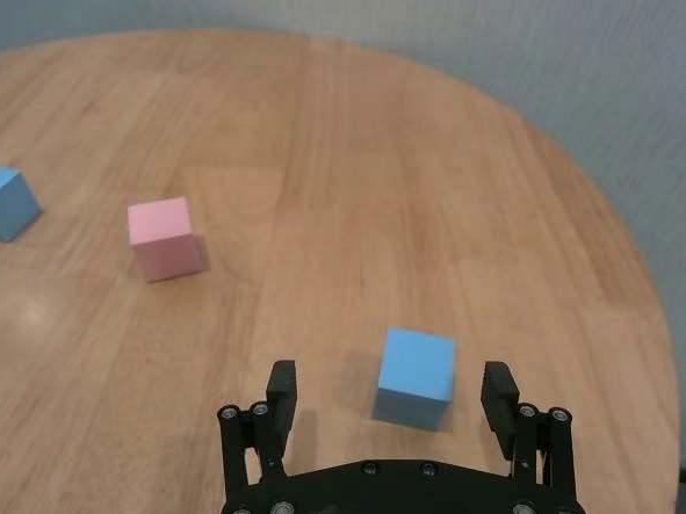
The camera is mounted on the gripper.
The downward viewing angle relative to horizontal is 47°.
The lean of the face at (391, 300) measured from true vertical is 90°.
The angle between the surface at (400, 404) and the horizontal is 90°.
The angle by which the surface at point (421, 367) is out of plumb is 89°.
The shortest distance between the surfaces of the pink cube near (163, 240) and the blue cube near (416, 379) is 11.3 cm.
